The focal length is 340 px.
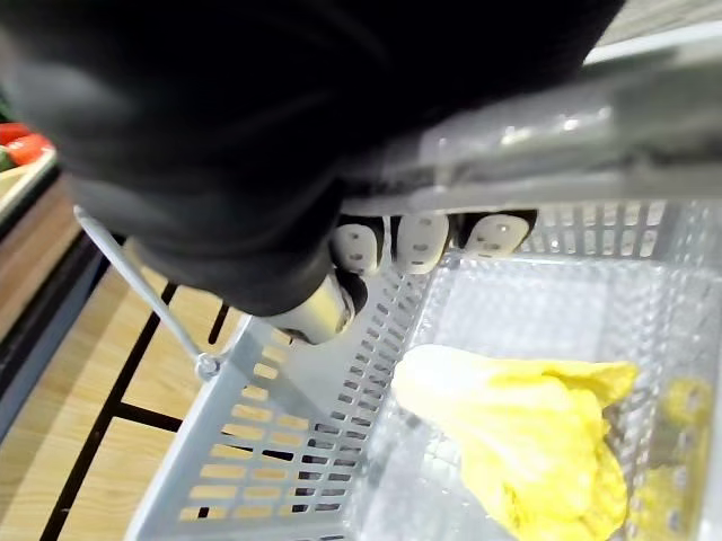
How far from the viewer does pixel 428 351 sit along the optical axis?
0.925 ft

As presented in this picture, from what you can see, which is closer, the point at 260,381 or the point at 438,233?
the point at 438,233

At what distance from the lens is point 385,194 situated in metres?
0.069

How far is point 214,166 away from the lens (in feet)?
0.163

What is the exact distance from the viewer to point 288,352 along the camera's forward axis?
0.250 m

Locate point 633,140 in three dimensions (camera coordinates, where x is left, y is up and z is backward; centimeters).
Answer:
(-4.1, 2.1, -4.9)

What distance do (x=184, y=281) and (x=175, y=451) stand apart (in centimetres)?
17.0

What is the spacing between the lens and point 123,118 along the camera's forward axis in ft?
0.141

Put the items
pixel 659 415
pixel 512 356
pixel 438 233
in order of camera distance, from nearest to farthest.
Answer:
1. pixel 438 233
2. pixel 659 415
3. pixel 512 356

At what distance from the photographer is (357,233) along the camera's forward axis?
0.088 m

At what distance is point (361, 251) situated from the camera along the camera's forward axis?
9.4 cm

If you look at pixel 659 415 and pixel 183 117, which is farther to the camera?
pixel 659 415

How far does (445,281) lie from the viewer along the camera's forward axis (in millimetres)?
361

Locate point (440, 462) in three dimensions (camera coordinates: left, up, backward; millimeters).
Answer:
(-74, -150, -284)

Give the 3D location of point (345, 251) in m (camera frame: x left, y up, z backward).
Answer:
(0.002, 0.009, -0.094)

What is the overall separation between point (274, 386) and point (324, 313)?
0.170 meters

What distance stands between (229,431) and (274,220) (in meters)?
0.205

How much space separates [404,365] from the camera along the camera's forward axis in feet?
0.917

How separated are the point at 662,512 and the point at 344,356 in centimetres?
21.4

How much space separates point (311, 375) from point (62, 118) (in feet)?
0.803

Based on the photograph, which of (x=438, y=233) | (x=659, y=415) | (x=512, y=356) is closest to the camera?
(x=438, y=233)

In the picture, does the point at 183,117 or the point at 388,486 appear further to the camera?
the point at 388,486

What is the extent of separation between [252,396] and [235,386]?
0.075 feet
